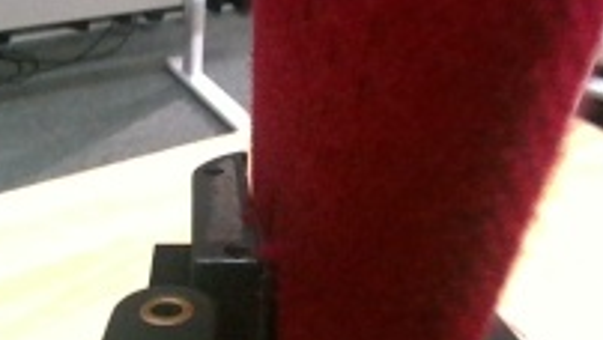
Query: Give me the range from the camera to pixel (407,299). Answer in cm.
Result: 6.2 cm
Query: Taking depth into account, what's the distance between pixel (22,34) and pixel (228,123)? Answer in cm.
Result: 88.2 cm
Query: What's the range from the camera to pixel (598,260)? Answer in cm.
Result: 48.2 cm
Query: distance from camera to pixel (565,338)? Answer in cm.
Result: 41.1 cm
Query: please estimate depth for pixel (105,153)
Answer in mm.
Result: 1596 mm
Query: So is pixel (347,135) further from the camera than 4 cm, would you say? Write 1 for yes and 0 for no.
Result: 1
